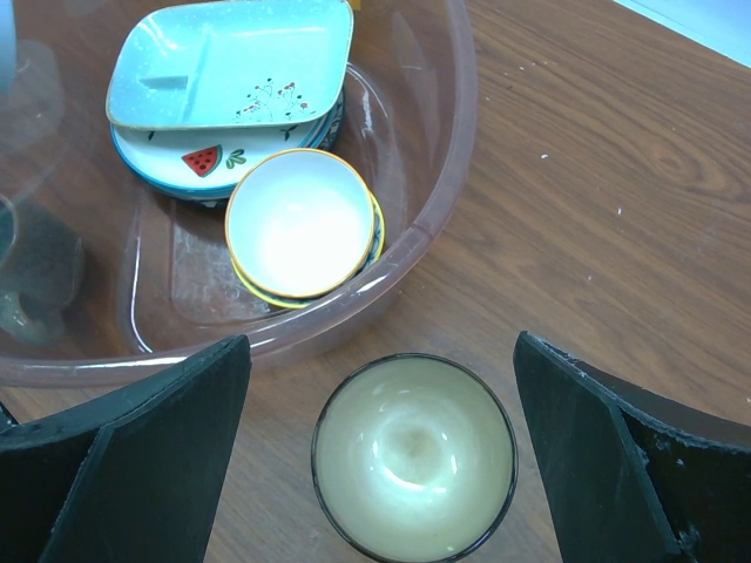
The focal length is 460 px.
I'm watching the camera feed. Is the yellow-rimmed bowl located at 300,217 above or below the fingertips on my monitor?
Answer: above
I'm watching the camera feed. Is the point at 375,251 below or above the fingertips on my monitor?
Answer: above
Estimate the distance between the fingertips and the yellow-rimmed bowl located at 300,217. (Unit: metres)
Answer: about 0.224 metres
